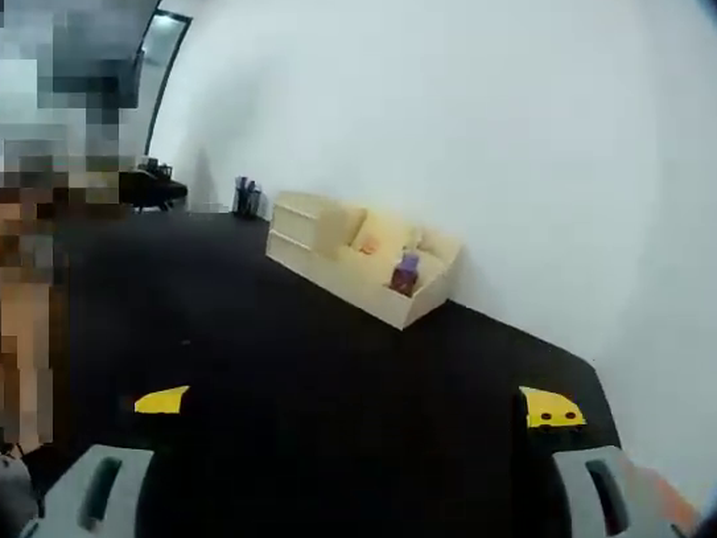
The point at (387, 391) and the point at (277, 304): which one is nearer to the camera?
the point at (387, 391)
which is deeper the point at (214, 161) or the point at (404, 234)
the point at (214, 161)
which one is more distant the point at (188, 73) or the point at (346, 262)
the point at (188, 73)
What's the camera's distance to the point at (230, 116)? I need it in cm.
103.2 cm
Taking depth into account, what's the distance between the point at (404, 234) and the point at (188, 73)? I need it in cm.
202.4 cm
